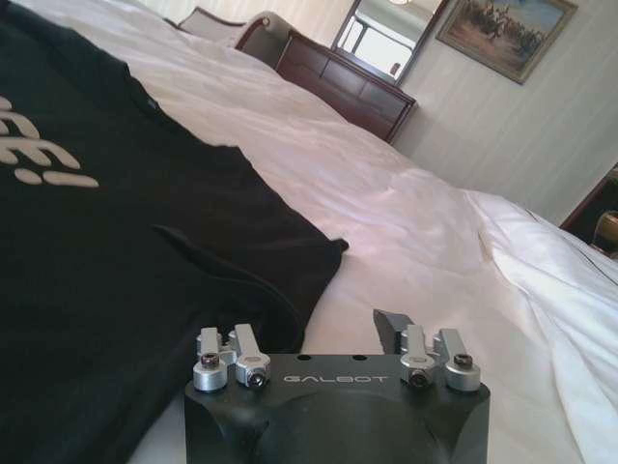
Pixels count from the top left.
what is distance of the black shirt near (116, 262) to the camera -> About 0.7 ft
For this image, is the camera closer to the point at (308, 262) or not, when compared with the point at (356, 38)? -> Yes
How far does the point at (442, 114) lie from the point of view of this shot? -> About 10.2 ft
the depth at the point at (488, 170)? -> About 10.1 ft
How far is the point at (598, 63) from me, looking through this camera? -> About 8.8 ft
